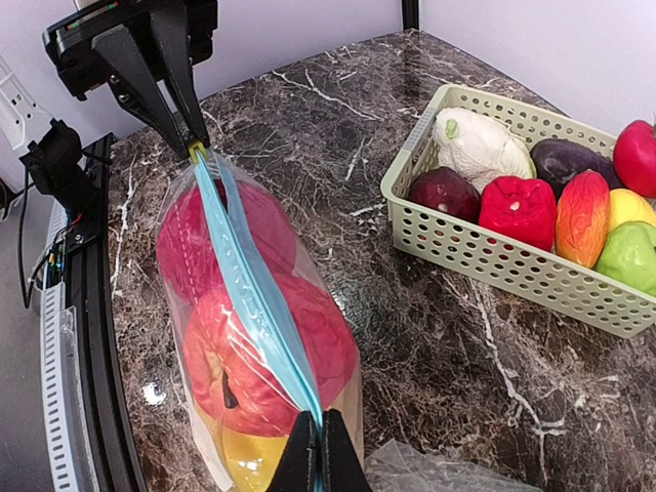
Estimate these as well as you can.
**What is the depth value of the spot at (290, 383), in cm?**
Somewhere near 9.3 cm.

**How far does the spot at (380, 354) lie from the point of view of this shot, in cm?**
The spot at (380, 354) sits about 29.1 cm away.

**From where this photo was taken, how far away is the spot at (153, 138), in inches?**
22.0 in from the camera.

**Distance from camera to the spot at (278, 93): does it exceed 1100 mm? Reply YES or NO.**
NO

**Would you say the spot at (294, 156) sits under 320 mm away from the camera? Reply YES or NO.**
NO

